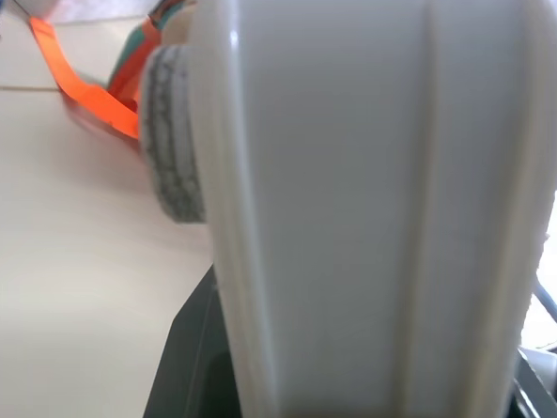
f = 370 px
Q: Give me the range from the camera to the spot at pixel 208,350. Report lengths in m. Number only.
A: 0.058
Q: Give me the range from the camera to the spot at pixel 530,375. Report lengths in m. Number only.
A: 0.062
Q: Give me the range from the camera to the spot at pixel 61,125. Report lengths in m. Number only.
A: 0.301
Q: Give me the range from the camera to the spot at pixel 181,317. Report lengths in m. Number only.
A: 0.065
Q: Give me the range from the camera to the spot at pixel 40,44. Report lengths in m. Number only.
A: 0.328
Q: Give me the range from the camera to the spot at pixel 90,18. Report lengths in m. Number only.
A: 0.402
